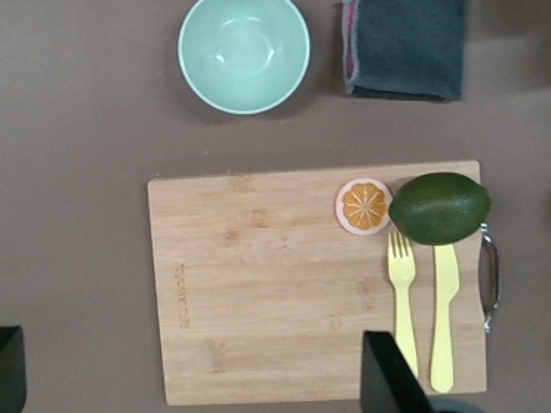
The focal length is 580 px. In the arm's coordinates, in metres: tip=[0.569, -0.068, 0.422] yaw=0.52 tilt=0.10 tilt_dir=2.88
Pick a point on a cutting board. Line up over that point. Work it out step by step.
Cutting board: pixel (270, 295)
Where the gripper would land: (249, 175)
Gap right in the picture ≈ 0.019 m
Gap up in the picture ≈ -0.123 m
Picture right, in the arm's axes = (cos(yaw), sin(yaw)) = (cos(0.52), sin(0.52)) = (0.868, 0.497)
Picture up, in the arm's axes = (-sin(yaw), cos(yaw)) = (-0.497, 0.868)
Move = gap right × picture right + gap up × picture up = 0.019 × (0.868, 0.497) + (-0.123) × (-0.497, 0.868) = (0.078, -0.097) m
New position = tip + move = (0.569, -0.068) + (0.078, -0.097) = (0.647, -0.165) m
Distance to move = √(0.078² + (-0.097)²) = 0.124 m
Already lined up (within 0.02 m)? 0.124 ≥ 0.02, so no
